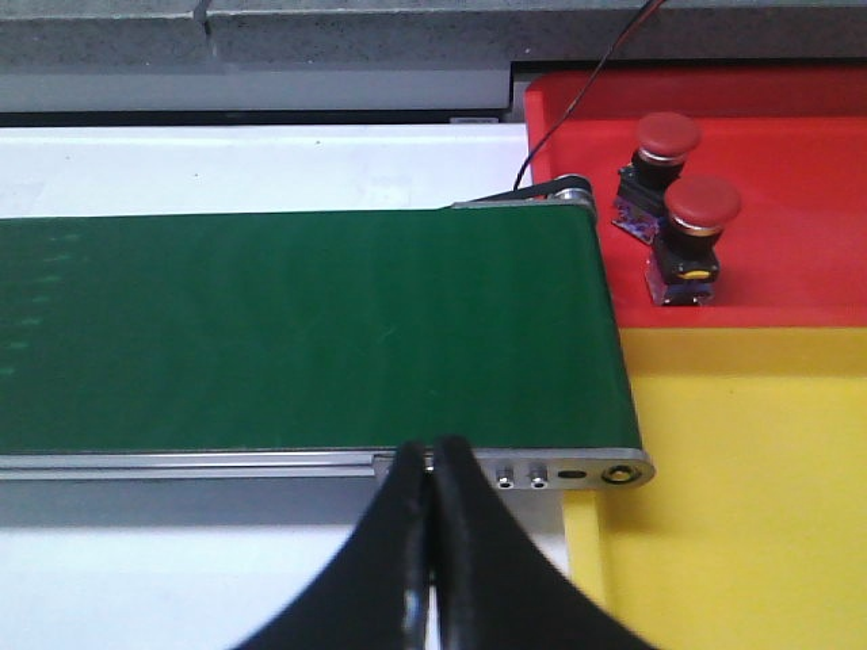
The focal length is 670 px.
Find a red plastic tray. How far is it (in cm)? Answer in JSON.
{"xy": [783, 129], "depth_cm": 51.4}
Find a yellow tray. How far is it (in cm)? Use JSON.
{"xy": [738, 551], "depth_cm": 30.6}
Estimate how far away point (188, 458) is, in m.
0.278
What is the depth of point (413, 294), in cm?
33.0
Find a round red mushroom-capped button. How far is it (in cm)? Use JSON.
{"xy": [667, 134], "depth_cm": 39.2}
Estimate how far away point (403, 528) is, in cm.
8.3
